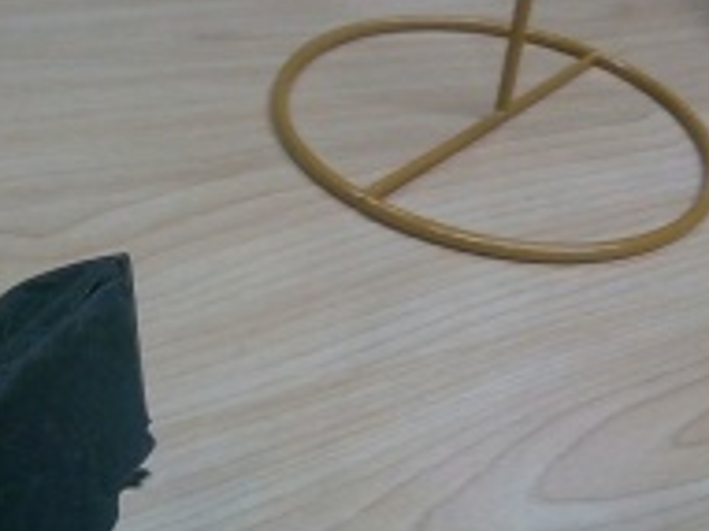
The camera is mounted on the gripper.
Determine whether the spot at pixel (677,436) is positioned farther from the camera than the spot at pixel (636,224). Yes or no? no
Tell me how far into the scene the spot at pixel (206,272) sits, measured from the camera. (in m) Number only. 0.213
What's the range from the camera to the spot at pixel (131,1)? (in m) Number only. 0.339
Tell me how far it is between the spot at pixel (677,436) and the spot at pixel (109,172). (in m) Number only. 0.173
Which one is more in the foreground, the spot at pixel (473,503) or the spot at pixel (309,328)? spot at pixel (473,503)
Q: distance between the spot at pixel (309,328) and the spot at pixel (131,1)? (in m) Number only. 0.202
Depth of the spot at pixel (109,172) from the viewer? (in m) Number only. 0.244
